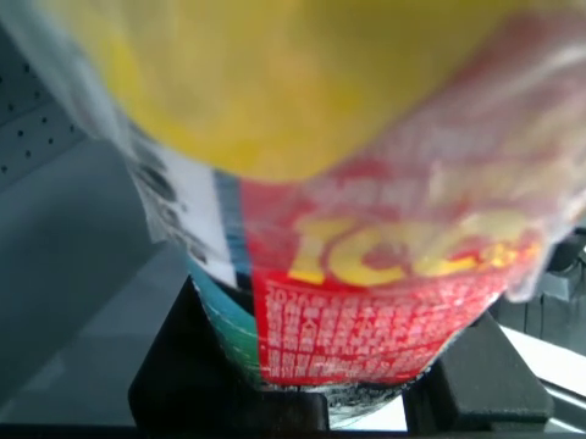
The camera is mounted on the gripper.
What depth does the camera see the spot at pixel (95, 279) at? 12.0 in
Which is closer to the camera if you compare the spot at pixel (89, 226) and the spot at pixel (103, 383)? The spot at pixel (103, 383)
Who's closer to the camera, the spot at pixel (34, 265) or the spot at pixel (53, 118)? The spot at pixel (34, 265)
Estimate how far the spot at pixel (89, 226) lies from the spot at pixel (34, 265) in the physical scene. 2.1 in
